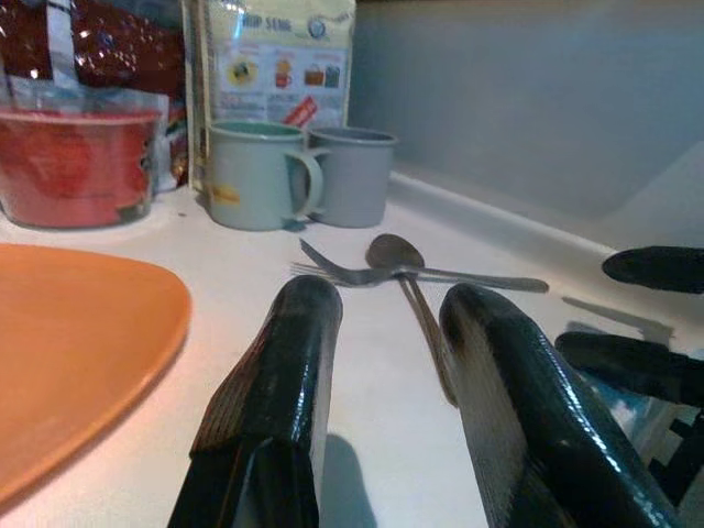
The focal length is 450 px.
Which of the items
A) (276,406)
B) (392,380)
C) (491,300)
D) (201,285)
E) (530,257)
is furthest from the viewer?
(530,257)

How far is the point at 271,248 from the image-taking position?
1.156ft

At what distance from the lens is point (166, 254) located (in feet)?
1.05

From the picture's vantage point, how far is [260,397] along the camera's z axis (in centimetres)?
6.2

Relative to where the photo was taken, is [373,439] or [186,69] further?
[186,69]

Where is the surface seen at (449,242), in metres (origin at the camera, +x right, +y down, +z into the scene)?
(0.082, -0.020, 0.400)

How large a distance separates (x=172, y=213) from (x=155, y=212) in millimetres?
14

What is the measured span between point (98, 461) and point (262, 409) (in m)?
0.13

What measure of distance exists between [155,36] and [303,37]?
139 millimetres

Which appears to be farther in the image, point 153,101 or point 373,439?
point 153,101

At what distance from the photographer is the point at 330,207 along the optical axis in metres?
0.40

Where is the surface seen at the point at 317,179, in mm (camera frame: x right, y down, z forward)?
(-32, -68, 353)

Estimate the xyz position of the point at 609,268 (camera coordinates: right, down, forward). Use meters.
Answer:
(0.152, 0.002, 0.266)

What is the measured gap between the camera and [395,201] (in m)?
0.47

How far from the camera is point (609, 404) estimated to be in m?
0.22

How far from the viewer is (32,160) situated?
0.31 m

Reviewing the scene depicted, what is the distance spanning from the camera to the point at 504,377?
0.223 ft

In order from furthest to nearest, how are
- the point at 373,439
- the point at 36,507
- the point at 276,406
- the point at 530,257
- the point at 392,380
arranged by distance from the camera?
the point at 530,257, the point at 392,380, the point at 373,439, the point at 36,507, the point at 276,406

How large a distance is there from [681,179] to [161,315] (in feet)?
1.08

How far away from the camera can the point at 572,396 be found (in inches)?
2.43

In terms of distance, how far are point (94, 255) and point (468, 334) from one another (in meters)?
0.26

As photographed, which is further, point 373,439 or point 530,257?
point 530,257

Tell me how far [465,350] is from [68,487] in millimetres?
141
